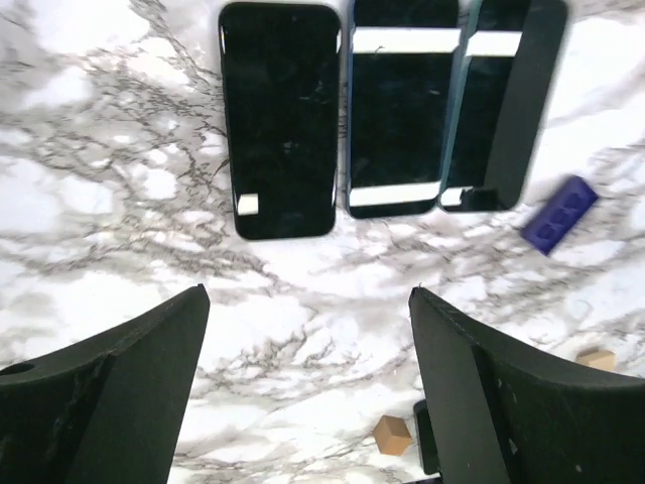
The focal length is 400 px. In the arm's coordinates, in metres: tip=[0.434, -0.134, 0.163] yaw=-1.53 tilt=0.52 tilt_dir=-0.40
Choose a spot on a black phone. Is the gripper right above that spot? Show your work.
Black phone: at (514, 39)
Going straight down, the gripper lands at: (269, 199)
Offset right in the image ≈ 0.164 m
Offset up in the image ≈ 0.099 m
Image right, in the arm's axes = (cos(yaw), sin(yaw)) = (cos(-1.53), sin(-1.53)) = (0.041, -0.999)
Image up, in the arm's axes = (-sin(yaw), cos(yaw)) = (0.999, 0.041)
Move = offset right × image right + offset up × image up = 0.164 × (0.041, -0.999) + 0.099 × (0.999, 0.041) = (0.106, -0.160) m
Goal = tip + move = (0.434, -0.134) + (0.106, -0.160) = (0.540, -0.294) m
Length of the move = √(0.106² + (-0.160)²) = 0.192 m
Lined up (within 0.02 m)? 0.192 ≥ 0.02, so no
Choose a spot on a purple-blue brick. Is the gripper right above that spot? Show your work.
Purple-blue brick: at (574, 199)
Going straight down, the gripper lands at: (269, 199)
Offset right in the image ≈ 0.246 m
Offset up in the image ≈ -0.015 m
Image right, in the arm's axes = (cos(yaw), sin(yaw)) = (cos(-1.53), sin(-1.53)) = (0.041, -0.999)
Image up, in the arm's axes = (-sin(yaw), cos(yaw)) = (0.999, 0.041)
Move = offset right × image right + offset up × image up = 0.246 × (0.041, -0.999) + (-0.015) × (0.999, 0.041) = (-0.005, -0.246) m
Goal = tip + move = (0.434, -0.134) + (-0.005, -0.246) = (0.429, -0.380) m
Length of the move = √((-0.005)² + (-0.246)²) = 0.246 m
Lined up (within 0.02 m)? 0.246 ≥ 0.02, so no
